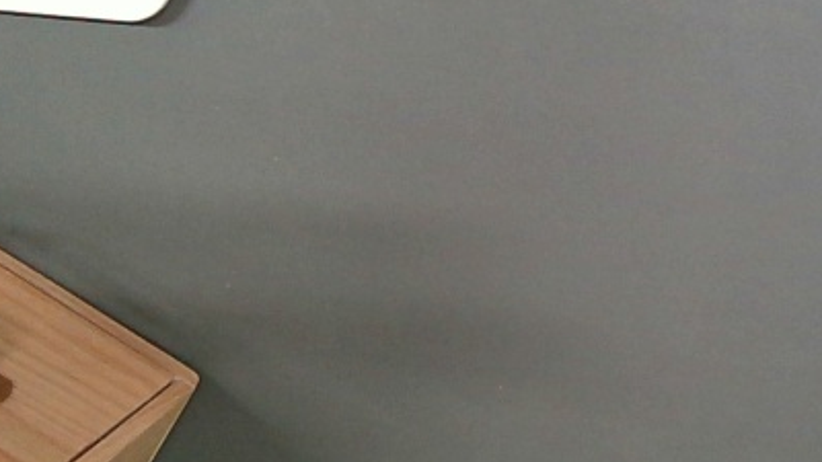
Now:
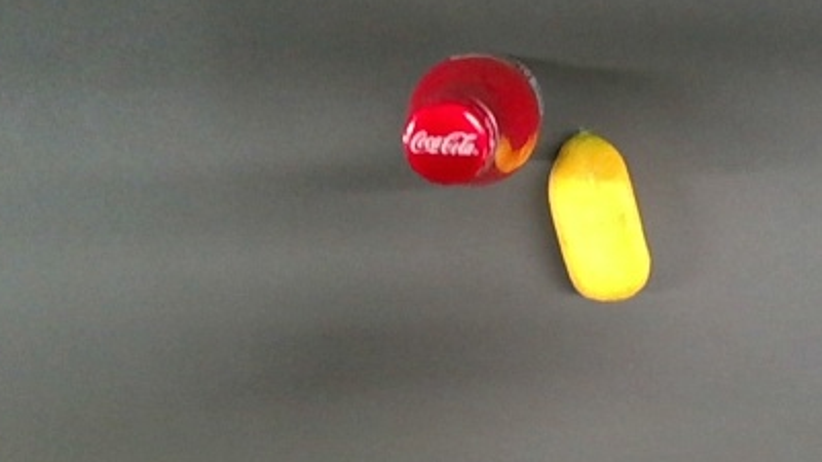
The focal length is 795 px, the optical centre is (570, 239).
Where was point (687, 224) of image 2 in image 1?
out of view
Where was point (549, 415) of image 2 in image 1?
[757, 3]
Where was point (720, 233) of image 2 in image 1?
out of view
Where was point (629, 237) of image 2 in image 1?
out of view
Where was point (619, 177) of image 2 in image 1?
out of view
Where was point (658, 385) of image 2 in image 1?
out of view
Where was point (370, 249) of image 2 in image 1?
out of view
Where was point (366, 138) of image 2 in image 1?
out of view
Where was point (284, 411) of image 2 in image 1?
out of view
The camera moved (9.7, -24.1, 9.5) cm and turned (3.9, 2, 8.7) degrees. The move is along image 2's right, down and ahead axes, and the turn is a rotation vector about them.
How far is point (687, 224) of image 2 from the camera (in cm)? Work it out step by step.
Same point in image 1: out of view, so can't triangulate
Depth by eye ≈ 43.1 cm
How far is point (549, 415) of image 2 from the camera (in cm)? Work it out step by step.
Same point in image 1: (757, 3)
Lens distortion: small
With the camera's turn undone = (757, 3) rotated by (-3.9, -2, -8.7) degrees = (692, 39)
Parallax in y = 39 − 415 = -376 px
Pixels from centre = 39 − 239 = -200 px
Depth = (focal length × move down − pixels from centre × move ahead) / parallax = (795 × (-24.1) − (-200) × 9.5) / (-376) = (-19159.5 − (-1900)) / (-376) = -17259.5 / (-376) = 45.9 cm
